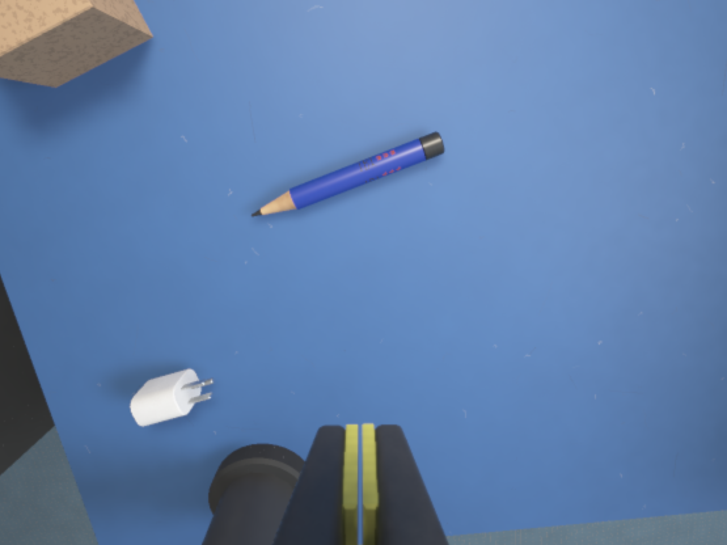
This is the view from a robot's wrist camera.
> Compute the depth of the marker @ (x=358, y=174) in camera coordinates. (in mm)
~277 mm
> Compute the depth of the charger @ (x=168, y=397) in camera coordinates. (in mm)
~306 mm
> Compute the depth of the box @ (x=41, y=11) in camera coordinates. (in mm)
~206 mm
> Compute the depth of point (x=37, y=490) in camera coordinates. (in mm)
~1363 mm
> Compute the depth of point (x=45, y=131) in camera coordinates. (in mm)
~285 mm
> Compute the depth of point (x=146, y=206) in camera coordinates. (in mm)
~300 mm
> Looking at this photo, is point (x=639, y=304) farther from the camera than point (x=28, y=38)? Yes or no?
yes
